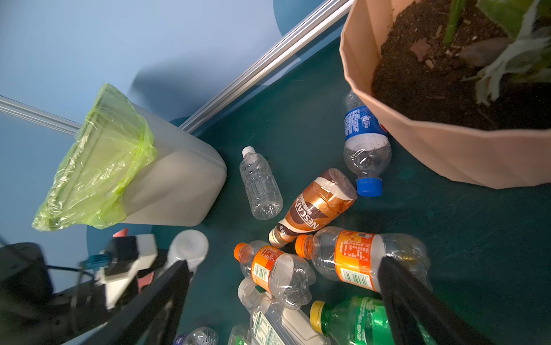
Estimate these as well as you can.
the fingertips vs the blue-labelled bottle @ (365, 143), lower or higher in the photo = Lower.
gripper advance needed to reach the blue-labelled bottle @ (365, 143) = 17.6 cm.
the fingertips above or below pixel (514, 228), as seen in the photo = Below.
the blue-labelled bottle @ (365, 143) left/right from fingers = 12.1 cm right.
